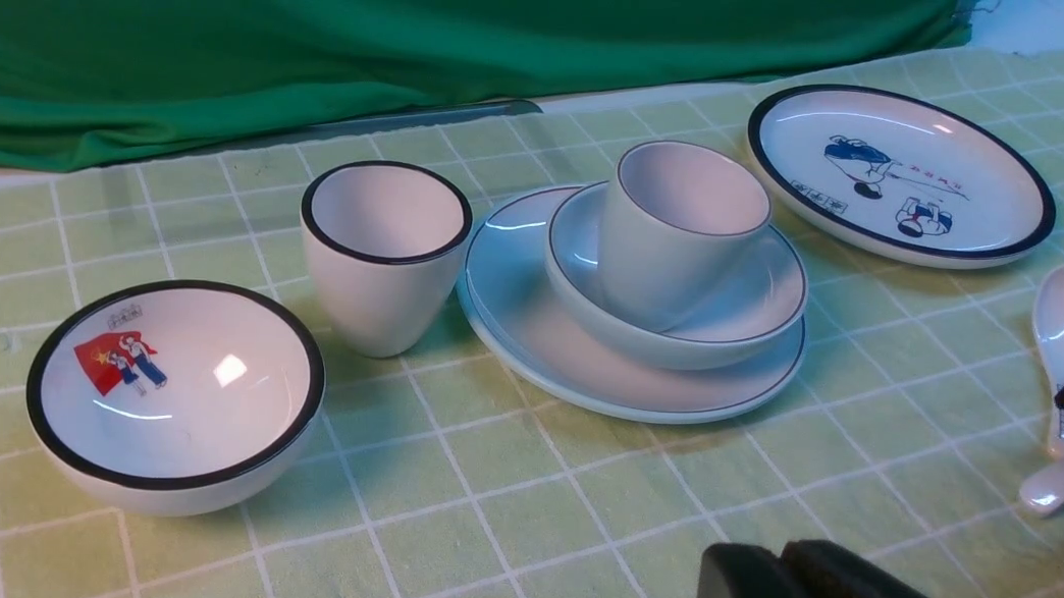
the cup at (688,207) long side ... 9.0 cm
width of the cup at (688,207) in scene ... 6.4 cm
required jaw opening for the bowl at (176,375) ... 11.1 cm
